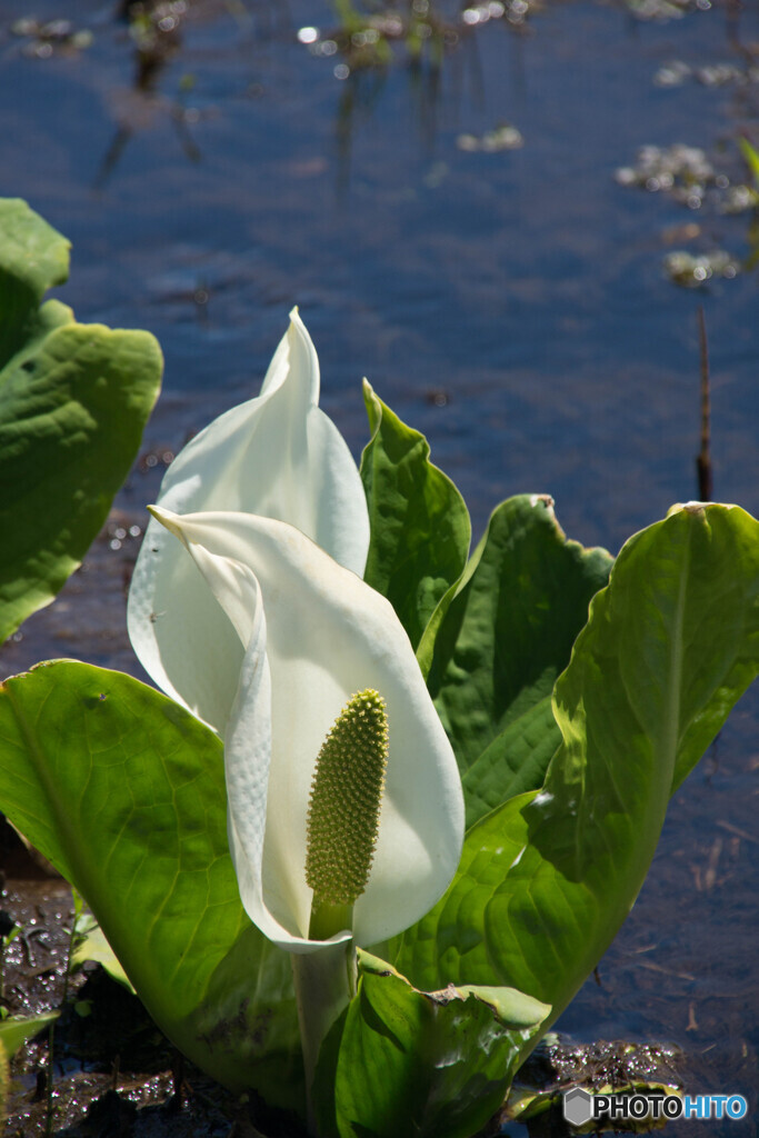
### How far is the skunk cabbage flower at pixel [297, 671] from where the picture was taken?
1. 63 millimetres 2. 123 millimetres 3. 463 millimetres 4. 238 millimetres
3

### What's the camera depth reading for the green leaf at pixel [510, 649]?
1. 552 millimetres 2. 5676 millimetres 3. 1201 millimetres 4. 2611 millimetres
1

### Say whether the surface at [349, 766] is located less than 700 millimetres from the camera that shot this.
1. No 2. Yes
2

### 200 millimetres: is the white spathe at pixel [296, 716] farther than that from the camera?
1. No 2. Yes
2

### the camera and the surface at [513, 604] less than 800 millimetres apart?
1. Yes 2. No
1

